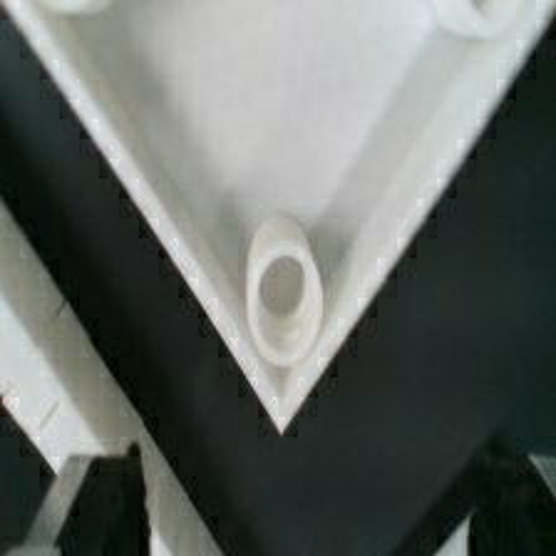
distance camera to the round corner socket at (281, 338) (cm):
18
the round corner socket at (281, 338) width estimate (cm):
3
